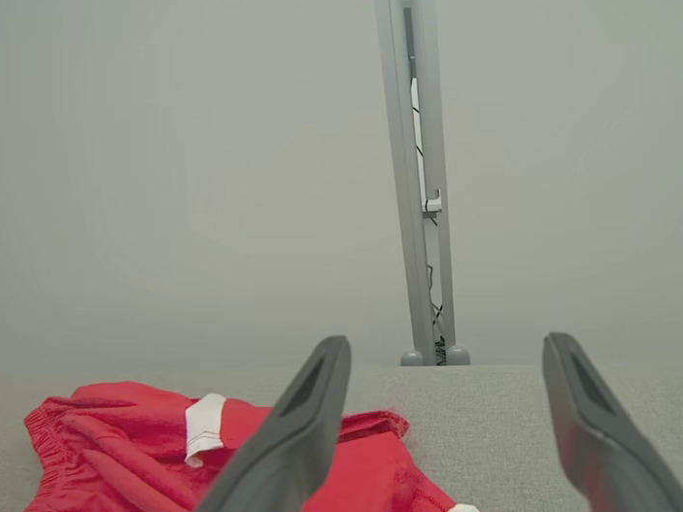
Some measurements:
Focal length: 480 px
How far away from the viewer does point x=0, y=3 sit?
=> 75.9 centimeters.
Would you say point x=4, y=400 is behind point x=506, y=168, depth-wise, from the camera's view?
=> No.
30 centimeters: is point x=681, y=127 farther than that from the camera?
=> Yes.
